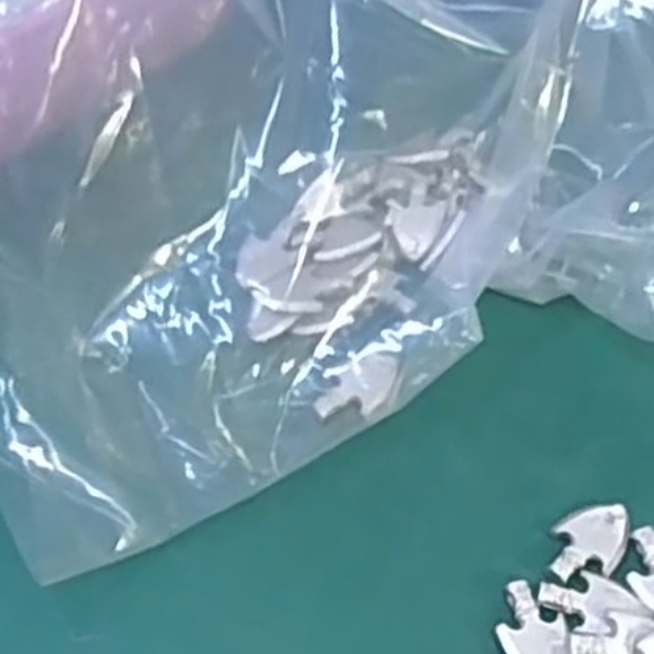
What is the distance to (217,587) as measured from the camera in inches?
13.56

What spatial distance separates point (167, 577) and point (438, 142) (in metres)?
0.234

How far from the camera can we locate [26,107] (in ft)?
1.324

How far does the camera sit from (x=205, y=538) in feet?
1.172

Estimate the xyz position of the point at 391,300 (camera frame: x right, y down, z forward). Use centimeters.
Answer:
(2.7, -1.0, 42.1)

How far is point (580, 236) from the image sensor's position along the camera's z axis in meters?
0.407

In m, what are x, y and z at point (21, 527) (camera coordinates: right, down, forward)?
(-0.104, 0.069, 0.342)

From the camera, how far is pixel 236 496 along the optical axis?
370 millimetres

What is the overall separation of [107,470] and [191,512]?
34mm

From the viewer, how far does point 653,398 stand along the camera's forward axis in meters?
0.395

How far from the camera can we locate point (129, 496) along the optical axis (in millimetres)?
362

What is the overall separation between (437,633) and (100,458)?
137mm

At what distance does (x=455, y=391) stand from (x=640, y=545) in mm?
95

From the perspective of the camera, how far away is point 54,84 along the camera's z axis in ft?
1.325

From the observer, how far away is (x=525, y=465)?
37.6cm

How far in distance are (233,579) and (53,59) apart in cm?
20.8

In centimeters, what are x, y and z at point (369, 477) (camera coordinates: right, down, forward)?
(1.6, 5.7, 37.2)
